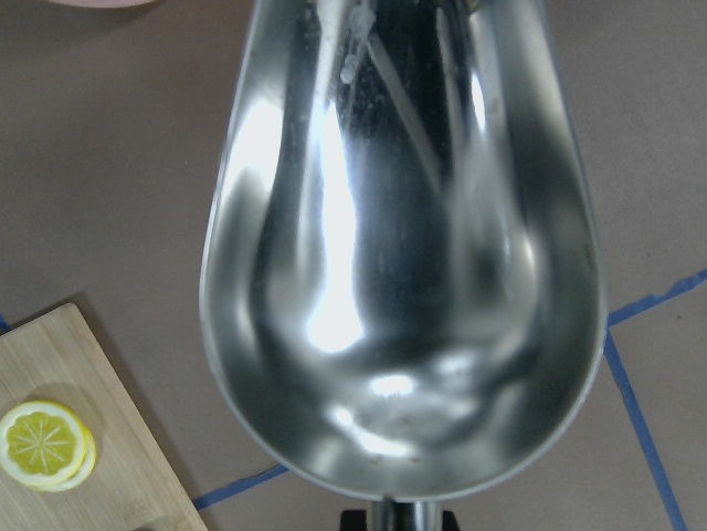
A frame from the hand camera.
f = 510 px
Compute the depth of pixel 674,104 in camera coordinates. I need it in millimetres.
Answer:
approximately 361 millimeters
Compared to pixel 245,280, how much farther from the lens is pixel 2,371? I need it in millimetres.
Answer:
approximately 163 millimeters
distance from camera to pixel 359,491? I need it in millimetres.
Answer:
approximately 164 millimeters
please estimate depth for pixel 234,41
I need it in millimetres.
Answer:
approximately 345 millimeters
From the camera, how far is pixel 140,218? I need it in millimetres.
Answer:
approximately 362 millimeters
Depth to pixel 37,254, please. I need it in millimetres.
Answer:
approximately 363 millimeters
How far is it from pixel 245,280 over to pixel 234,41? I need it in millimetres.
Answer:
approximately 220 millimeters
